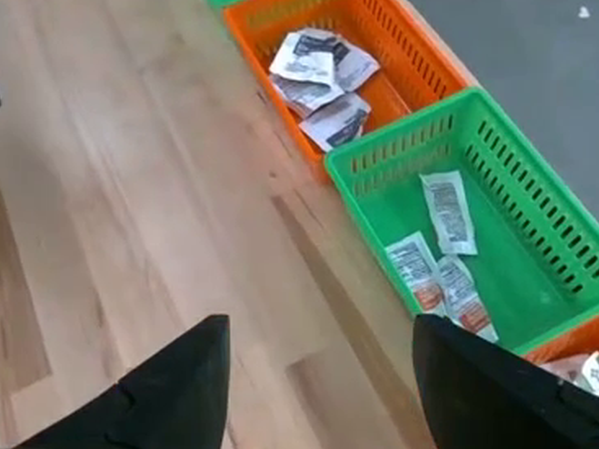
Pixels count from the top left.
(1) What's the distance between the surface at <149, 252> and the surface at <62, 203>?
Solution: 8cm
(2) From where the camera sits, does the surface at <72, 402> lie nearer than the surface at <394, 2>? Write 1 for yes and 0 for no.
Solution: 1
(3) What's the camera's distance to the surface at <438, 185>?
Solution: 36cm
